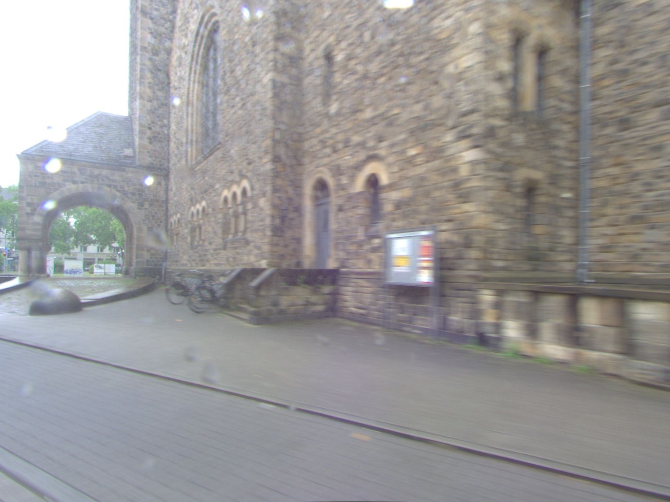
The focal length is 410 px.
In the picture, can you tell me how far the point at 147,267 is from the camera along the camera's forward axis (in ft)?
82.0

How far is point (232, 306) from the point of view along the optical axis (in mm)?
11337

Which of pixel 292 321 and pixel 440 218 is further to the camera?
pixel 292 321

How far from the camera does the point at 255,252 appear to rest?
12897 millimetres

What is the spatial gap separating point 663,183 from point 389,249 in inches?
201

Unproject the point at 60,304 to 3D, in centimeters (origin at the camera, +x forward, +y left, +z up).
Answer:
(1233, 796, -151)

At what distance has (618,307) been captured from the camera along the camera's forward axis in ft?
15.9

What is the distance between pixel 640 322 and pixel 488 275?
8.21ft

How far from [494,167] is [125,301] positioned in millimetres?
13569

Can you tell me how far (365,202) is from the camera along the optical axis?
9829 millimetres

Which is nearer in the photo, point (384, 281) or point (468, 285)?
point (468, 285)

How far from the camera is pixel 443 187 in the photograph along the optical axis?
7575 mm

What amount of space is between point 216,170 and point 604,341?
15.1 metres

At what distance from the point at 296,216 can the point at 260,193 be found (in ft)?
4.35

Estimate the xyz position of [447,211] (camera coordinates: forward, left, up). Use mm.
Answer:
(7453, -2072, 697)

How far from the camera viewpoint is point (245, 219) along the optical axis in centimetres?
1436

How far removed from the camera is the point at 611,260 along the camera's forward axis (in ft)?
26.0

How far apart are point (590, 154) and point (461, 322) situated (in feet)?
15.1

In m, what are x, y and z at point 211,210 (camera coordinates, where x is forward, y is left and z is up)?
(17.53, 5.18, 1.64)

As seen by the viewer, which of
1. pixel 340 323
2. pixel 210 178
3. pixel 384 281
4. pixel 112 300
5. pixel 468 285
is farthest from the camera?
pixel 210 178

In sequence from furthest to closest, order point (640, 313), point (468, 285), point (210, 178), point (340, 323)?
point (210, 178), point (340, 323), point (468, 285), point (640, 313)

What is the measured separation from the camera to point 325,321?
9.95m

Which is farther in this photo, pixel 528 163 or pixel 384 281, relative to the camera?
pixel 384 281
